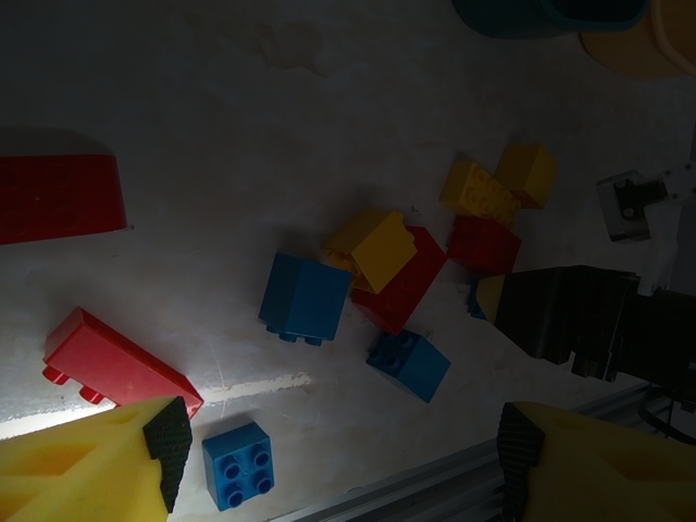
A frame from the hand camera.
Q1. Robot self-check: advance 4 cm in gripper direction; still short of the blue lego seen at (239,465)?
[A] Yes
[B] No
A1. [A]

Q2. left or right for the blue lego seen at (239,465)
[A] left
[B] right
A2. [A]

